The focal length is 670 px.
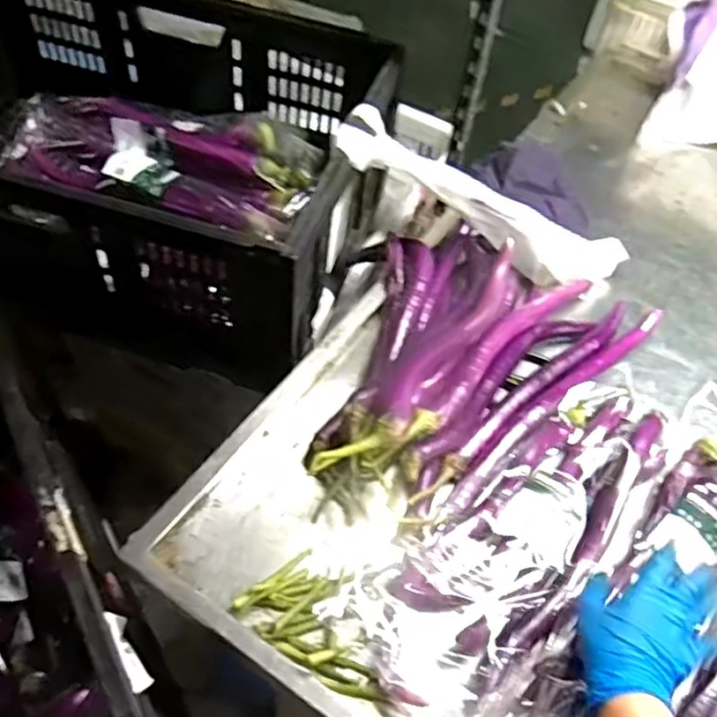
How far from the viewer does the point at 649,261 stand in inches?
35.87

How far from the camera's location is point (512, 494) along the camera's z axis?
638 millimetres

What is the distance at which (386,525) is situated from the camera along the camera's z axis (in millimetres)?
627

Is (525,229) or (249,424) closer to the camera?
(249,424)

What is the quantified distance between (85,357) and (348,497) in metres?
0.625

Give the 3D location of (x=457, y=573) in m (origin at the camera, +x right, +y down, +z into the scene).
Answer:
(0.086, 0.190, 0.574)

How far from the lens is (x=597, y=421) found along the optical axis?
0.707m

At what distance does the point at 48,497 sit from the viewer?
0.522 metres

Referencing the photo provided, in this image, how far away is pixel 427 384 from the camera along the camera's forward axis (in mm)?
658

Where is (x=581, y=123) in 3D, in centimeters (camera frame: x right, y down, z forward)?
(33.1, -34.1, 109.7)

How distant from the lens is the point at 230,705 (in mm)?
935

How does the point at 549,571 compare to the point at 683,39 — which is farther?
the point at 683,39

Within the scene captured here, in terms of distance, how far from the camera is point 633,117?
1072 millimetres

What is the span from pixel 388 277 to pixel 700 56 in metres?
0.575

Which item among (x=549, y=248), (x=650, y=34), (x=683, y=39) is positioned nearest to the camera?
(x=549, y=248)

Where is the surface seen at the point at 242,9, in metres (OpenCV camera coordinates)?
(-0.145, -0.419, 0.895)

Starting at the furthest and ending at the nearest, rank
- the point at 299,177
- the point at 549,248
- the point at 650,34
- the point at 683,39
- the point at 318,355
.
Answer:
the point at 650,34 > the point at 683,39 > the point at 299,177 > the point at 549,248 > the point at 318,355

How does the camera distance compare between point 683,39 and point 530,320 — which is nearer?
point 530,320

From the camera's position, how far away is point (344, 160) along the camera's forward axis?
0.706 meters

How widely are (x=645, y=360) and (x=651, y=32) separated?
612 millimetres

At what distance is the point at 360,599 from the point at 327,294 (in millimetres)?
404

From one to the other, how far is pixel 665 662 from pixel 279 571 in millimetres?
314

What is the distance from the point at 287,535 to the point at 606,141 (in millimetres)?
799
